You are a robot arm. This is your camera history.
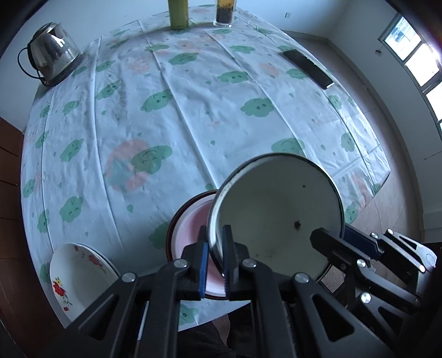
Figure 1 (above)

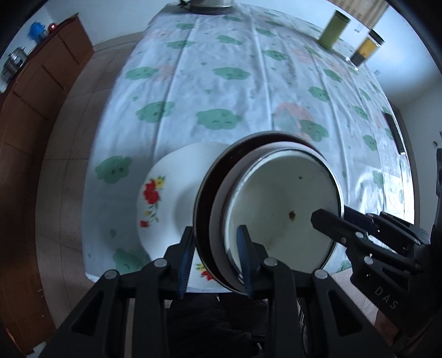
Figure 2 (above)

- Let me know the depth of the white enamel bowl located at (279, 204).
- The depth is 14.6 cm.
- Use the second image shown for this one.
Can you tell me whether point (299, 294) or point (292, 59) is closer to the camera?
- Point (299, 294) is nearer the lens.
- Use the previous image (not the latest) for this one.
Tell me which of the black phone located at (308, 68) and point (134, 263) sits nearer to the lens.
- The nearer one is point (134, 263).
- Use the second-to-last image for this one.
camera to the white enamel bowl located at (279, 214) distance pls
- Maybe 14.4 cm.
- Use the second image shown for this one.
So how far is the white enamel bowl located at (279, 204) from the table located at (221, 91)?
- Just about 23.0 cm.
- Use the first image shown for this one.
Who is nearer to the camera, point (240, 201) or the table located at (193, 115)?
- Point (240, 201), by the look of it.
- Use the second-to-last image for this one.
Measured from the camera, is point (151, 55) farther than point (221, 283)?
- yes
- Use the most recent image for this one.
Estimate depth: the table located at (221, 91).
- About 26.8 cm.
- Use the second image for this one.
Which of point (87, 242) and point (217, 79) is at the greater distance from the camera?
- point (217, 79)
